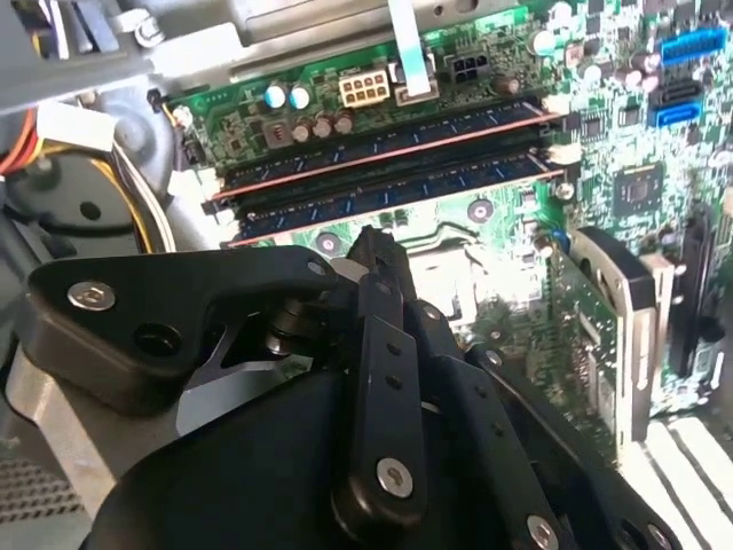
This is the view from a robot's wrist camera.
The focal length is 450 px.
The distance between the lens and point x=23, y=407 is 7cm.
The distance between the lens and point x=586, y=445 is 10cm.
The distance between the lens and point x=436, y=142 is 17cm.
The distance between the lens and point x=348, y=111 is 18cm.
